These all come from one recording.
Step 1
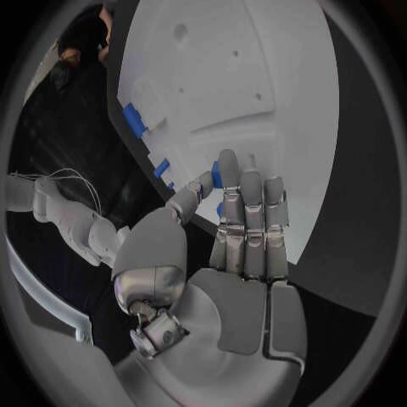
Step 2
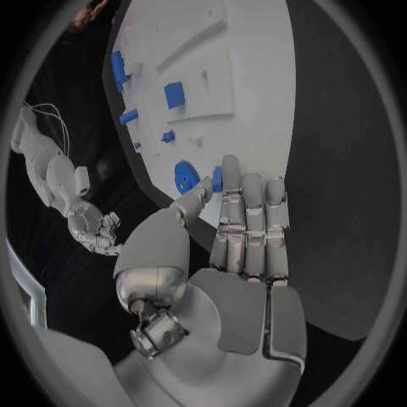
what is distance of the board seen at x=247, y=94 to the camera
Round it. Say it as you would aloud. three inches
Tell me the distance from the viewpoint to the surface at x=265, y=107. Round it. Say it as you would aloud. three inches
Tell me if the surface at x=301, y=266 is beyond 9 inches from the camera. no
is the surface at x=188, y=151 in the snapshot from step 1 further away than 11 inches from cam no
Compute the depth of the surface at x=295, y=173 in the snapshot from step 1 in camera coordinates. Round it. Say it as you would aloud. four inches
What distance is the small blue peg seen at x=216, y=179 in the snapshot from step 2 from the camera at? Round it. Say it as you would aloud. five inches
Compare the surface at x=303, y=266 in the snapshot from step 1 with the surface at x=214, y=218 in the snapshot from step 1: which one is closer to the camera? the surface at x=303, y=266 in the snapshot from step 1
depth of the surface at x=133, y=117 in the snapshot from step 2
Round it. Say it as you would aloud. seven inches
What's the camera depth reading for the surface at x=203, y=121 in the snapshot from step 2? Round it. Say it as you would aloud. five inches
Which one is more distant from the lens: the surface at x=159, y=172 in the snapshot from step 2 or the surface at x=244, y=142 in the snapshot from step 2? the surface at x=159, y=172 in the snapshot from step 2
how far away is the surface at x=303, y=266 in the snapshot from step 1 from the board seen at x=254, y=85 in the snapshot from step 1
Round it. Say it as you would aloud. eleven inches
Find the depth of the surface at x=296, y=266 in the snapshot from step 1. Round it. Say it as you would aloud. eight inches
